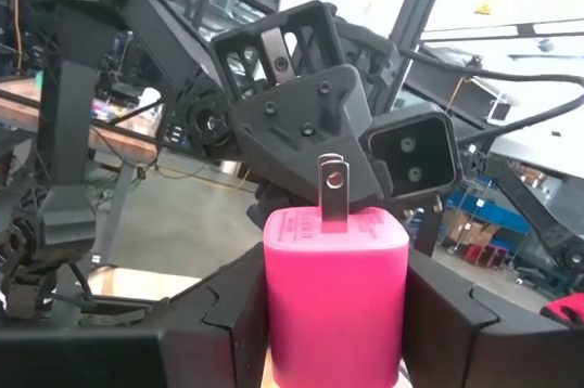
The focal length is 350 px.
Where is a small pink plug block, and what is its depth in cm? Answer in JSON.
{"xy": [332, 293], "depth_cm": 8.2}
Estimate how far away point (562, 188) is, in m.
4.917
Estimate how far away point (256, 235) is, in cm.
344.2
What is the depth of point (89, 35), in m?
0.372
